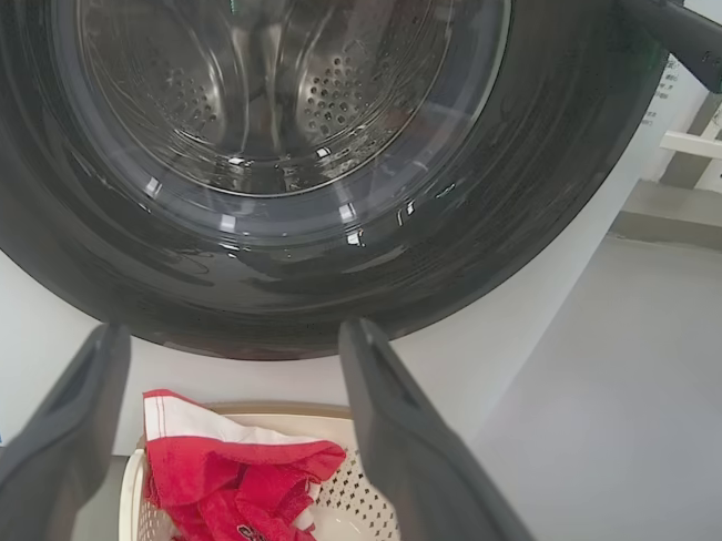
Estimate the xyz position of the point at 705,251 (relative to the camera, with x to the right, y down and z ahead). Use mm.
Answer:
(851, -52, 1557)

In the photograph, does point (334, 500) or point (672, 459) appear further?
point (672, 459)

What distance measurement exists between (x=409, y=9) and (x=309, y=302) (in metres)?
0.218

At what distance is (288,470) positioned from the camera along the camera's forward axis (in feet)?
1.729

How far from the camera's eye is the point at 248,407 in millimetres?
514

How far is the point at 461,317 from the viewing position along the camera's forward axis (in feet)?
1.666

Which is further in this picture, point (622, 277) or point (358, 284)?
point (622, 277)

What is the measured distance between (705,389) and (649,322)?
174mm

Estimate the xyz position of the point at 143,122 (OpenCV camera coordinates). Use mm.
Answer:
(-155, -108, 367)

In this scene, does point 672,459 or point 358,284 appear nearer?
point 358,284

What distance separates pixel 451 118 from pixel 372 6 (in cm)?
9.4

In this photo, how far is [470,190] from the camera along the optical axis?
0.405 metres

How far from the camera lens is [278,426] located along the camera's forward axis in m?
0.524

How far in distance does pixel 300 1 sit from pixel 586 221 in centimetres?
28.1

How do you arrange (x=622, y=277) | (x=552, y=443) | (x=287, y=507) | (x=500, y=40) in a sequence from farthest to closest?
(x=622, y=277) > (x=552, y=443) > (x=287, y=507) > (x=500, y=40)

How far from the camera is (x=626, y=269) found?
132.5cm

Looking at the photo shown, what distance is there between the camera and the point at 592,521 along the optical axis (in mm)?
702

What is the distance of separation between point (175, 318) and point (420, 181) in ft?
0.708

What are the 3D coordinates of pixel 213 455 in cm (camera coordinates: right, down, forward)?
(-12.5, 16.1, 45.8)

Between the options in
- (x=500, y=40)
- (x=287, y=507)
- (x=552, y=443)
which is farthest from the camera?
(x=552, y=443)

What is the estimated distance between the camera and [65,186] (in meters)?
0.338

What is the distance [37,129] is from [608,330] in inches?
40.32

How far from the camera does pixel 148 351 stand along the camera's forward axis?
1.526ft
